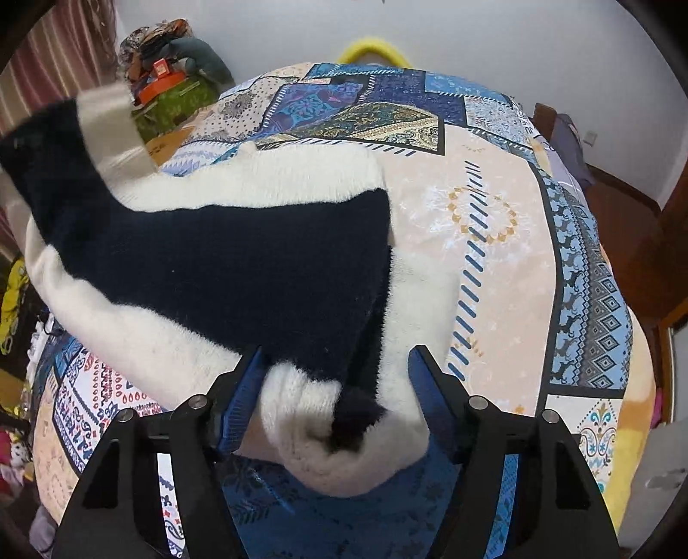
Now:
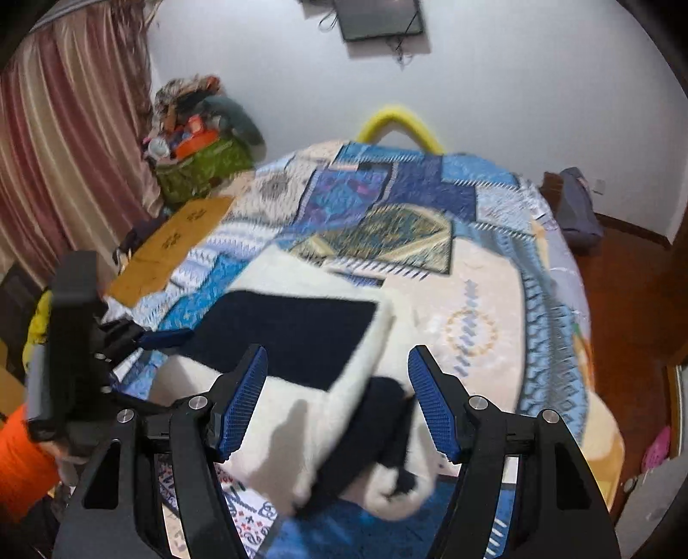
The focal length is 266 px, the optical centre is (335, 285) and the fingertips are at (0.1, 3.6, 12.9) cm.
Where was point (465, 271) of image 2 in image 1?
[462, 152]
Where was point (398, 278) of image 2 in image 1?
[377, 153]
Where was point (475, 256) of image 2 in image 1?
[473, 141]
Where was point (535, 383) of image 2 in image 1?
[573, 288]
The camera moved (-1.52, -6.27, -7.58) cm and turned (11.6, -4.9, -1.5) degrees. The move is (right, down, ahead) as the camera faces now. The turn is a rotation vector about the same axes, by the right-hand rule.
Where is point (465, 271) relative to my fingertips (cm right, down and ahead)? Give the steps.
In image 1: (462, 152)
Lens distortion: too large to triangulate
Estimated depth ≈ 29.4 cm
Right of the camera ≈ 15.6 cm
Down from the camera ≈ -1.7 cm
From the fingertips = (right, down, depth) − fingertips = (15.6, -1.7, 29.4) − (0.1, 3.6, 12.9) = (15.5, -5.3, 16.5) cm
Between the fingers? no
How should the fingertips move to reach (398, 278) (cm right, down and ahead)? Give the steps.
In image 1: (377, 153)
Lens distortion: too large to triangulate
Estimated depth ≈ 30.2 cm
Right of the camera = (x − centre x) × depth / focal length = (398 − 335) × 30.2 / 266 = 7.2 cm
Down from the camera = (y − centre y) × depth / focal length = (278 − 285) × 30.2 / 266 = -0.8 cm
From the fingertips = (right, down, depth) − fingertips = (7.2, -0.8, 30.2) − (0.1, 3.6, 12.9) = (7.1, -4.4, 17.3) cm
Between the fingers? no
